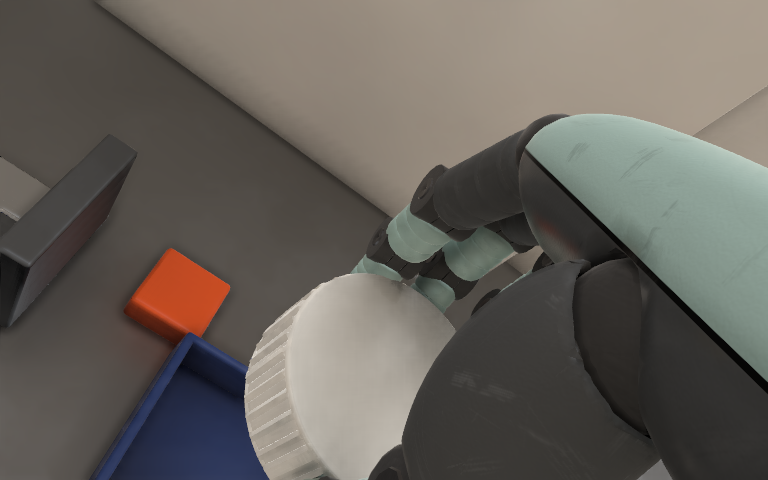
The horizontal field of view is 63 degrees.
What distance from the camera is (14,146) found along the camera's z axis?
0.417 meters

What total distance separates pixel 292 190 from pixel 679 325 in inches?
19.30

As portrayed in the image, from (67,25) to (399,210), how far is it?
0.313 metres

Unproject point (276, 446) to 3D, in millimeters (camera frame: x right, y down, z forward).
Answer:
(-26, 51, 153)

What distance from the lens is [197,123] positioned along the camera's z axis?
516mm

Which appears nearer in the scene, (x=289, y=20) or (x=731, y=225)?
(x=731, y=225)

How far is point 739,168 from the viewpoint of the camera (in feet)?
0.255

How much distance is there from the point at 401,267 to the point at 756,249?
4.94 inches

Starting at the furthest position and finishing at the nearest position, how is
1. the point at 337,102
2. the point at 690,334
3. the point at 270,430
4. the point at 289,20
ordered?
the point at 337,102 → the point at 289,20 → the point at 270,430 → the point at 690,334

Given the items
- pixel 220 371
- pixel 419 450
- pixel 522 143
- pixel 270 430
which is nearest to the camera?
pixel 419 450

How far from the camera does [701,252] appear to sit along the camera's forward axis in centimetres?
6.6

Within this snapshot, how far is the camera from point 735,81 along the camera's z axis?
418 mm

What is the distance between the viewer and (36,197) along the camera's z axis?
35.6cm

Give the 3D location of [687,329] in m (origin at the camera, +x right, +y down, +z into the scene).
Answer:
(0.031, 0.009, 0.063)

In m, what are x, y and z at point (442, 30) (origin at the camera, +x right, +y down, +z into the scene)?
(0.042, -0.152, 0.450)

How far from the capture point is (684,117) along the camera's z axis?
0.445m

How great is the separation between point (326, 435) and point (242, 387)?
0.269 metres

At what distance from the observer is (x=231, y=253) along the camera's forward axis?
1.548 feet

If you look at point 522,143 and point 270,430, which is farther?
point 270,430

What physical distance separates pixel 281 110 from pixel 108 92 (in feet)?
0.451

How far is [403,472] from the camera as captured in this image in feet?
0.319

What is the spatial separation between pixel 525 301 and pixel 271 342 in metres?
0.102

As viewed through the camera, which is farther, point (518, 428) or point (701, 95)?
point (701, 95)
